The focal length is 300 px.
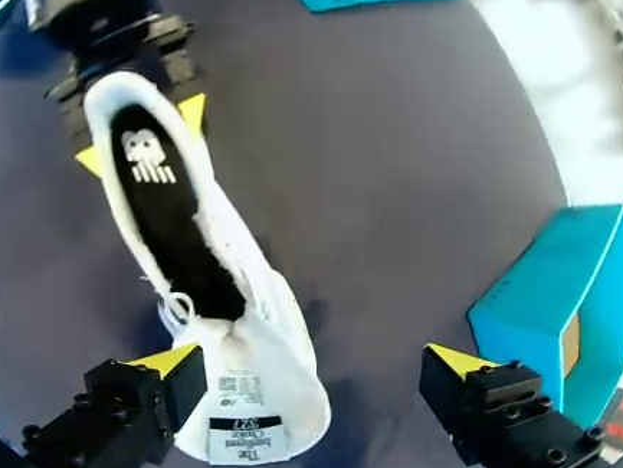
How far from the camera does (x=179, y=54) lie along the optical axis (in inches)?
7.49

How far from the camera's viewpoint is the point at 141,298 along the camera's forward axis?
24.4 cm

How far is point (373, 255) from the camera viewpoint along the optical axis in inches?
11.96

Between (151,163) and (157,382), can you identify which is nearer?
(157,382)

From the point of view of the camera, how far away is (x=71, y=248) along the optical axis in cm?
22.4

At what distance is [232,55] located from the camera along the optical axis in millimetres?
268

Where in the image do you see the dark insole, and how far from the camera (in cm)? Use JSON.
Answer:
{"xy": [171, 208], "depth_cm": 22.5}

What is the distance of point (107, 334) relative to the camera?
23.2 centimetres

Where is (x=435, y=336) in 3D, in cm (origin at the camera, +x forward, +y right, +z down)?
(32.5, 14.7, 12.1)

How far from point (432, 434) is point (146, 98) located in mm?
487

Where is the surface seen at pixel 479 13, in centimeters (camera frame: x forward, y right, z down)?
(37.0, 29.7, -39.5)

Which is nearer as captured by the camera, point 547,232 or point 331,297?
point 331,297

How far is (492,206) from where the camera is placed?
0.352 m

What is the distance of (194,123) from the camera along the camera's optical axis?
21.5cm

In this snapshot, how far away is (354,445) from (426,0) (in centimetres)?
62.6

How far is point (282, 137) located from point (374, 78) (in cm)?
13.3

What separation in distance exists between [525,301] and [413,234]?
0.159 meters
